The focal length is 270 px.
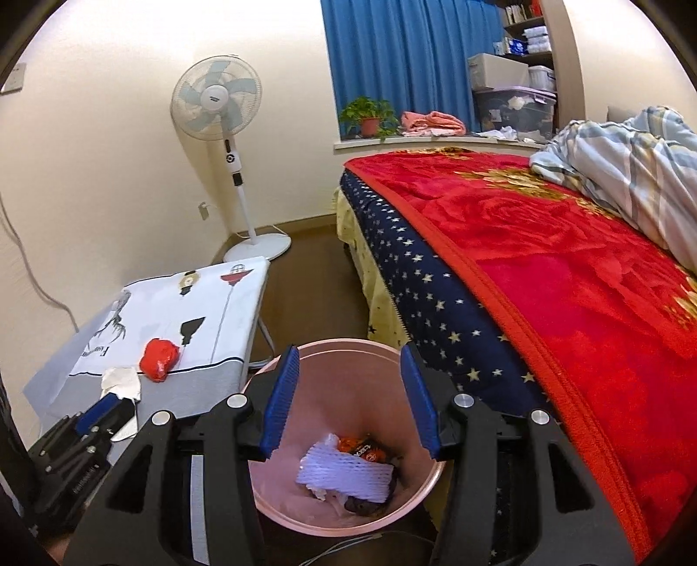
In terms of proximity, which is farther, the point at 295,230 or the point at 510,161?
the point at 295,230

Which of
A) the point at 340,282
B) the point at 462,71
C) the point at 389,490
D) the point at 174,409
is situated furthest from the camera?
the point at 462,71

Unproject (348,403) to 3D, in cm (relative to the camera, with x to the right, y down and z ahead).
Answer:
(0.1, 18.7, 39.8)

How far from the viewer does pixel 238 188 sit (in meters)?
1.234

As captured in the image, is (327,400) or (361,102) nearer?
(327,400)

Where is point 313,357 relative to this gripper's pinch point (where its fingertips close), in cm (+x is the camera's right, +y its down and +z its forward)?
(-4.7, 6.0, 22.6)

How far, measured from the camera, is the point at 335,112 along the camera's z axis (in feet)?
4.197

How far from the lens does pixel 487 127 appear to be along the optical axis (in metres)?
1.794

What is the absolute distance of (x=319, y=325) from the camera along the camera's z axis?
37.51 inches

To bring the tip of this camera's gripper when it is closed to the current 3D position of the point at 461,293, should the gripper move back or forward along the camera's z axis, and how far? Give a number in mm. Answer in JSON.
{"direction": "forward", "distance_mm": 100}

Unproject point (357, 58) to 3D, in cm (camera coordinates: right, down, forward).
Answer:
(7.6, -180.4, 154.9)

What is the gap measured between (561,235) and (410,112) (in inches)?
74.92

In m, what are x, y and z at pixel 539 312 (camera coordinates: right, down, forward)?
(0.150, 0.021, 0.170)

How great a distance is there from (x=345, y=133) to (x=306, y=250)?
2.726ft

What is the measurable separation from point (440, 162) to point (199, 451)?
88.0 centimetres

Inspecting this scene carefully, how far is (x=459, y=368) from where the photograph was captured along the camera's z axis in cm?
20.2

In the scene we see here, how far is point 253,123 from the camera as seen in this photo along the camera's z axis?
1222 mm

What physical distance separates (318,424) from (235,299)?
0.268m

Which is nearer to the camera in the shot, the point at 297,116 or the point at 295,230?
the point at 297,116

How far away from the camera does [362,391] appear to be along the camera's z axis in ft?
1.236

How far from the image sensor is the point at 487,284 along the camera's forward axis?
0.703 ft

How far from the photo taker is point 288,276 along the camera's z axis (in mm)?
1239

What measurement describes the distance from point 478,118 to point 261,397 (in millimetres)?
2624

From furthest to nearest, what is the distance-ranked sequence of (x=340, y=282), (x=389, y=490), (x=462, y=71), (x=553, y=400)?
(x=462, y=71) → (x=340, y=282) → (x=389, y=490) → (x=553, y=400)

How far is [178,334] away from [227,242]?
1.216m

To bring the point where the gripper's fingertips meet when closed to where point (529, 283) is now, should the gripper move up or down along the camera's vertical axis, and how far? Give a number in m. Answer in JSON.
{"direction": "up", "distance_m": 0.039}

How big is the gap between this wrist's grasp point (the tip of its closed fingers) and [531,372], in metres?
0.125
